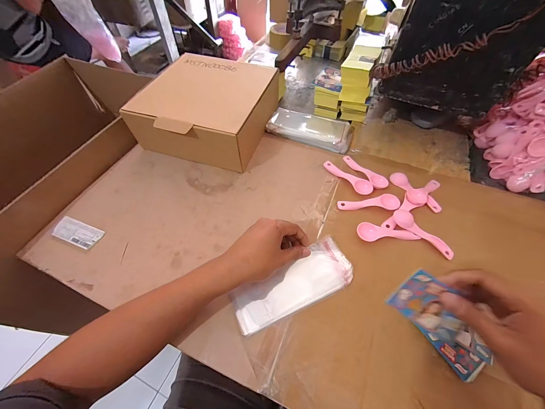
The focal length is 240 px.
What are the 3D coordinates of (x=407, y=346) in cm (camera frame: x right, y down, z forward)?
(18.9, 19.9, 33.1)

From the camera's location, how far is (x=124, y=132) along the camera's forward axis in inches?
21.11

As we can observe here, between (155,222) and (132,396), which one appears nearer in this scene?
(155,222)

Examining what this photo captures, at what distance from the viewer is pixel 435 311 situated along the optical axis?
28.8cm

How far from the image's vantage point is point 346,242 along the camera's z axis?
41.2 centimetres

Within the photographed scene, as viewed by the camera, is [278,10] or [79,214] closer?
[79,214]

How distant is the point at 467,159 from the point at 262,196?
478 mm

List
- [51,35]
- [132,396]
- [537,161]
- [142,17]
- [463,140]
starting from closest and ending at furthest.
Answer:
[537,161], [463,140], [132,396], [51,35], [142,17]

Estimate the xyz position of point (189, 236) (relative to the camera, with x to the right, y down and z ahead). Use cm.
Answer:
(-14.8, 5.7, 42.2)

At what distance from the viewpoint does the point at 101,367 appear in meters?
0.277

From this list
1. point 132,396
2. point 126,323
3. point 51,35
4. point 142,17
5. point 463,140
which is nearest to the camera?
point 126,323

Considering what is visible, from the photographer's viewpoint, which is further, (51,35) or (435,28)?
(51,35)

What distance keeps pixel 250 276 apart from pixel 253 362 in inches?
4.60

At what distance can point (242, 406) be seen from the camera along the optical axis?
0.456m

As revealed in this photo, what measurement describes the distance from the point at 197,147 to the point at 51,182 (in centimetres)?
27.2

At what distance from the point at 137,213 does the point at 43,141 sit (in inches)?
25.39

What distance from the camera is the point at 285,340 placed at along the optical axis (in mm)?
333

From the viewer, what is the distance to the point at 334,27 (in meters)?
0.702

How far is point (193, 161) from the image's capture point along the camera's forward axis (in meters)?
0.520

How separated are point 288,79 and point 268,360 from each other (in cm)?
73.9

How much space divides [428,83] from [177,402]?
30.58 inches

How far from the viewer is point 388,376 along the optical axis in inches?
12.43

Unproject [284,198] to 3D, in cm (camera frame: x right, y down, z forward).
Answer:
(2.4, -1.3, 46.6)
